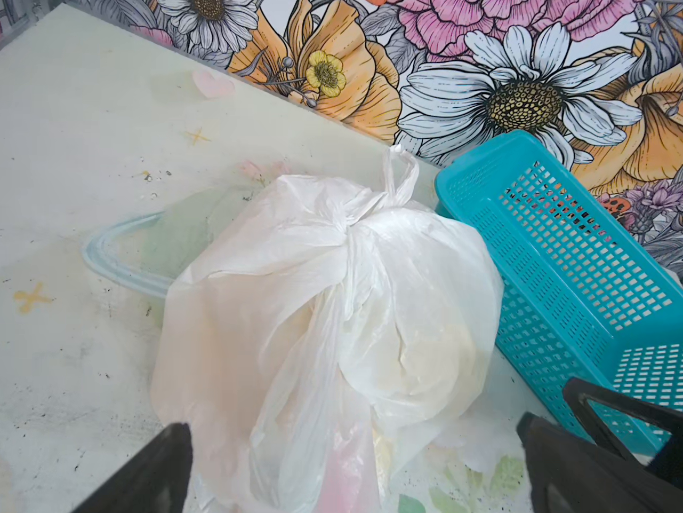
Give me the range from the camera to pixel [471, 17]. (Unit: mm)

423 millimeters or so.

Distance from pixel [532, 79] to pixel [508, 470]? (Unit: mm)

Roughly 450 millimeters in a straight line.

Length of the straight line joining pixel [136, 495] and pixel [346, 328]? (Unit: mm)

roughly 184 millimeters

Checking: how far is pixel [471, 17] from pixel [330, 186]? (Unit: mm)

317 millimeters

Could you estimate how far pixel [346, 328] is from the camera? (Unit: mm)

Approximately 253 millimeters.

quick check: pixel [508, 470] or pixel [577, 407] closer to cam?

Should be pixel [577, 407].

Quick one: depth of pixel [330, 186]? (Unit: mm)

Looks like 275 millimeters.

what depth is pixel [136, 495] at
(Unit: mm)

Somewhere near 74 millimeters.

